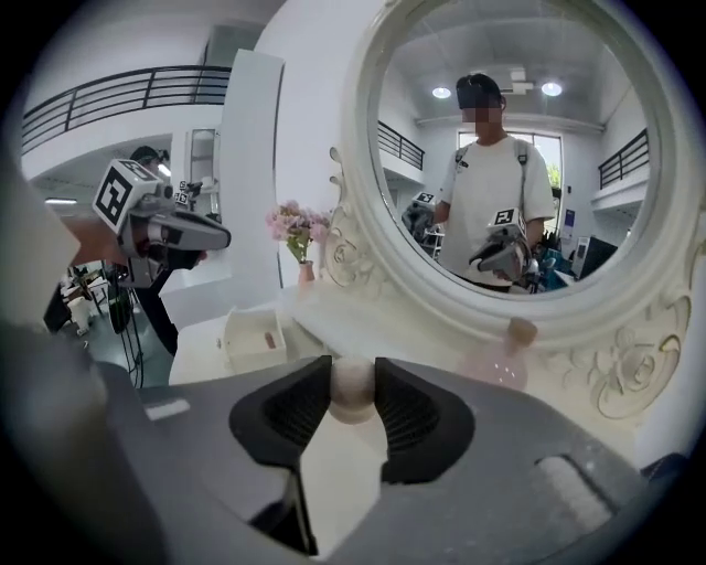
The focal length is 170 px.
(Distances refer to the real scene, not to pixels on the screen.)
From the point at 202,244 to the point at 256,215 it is 64.2 centimeters.
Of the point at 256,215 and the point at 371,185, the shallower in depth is the point at 371,185.
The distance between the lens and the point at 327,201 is 39.8 centimeters.
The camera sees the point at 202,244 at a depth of 16.2 centimeters.
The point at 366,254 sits 31.5 centimeters from the camera.
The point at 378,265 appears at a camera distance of 30.0 centimeters.
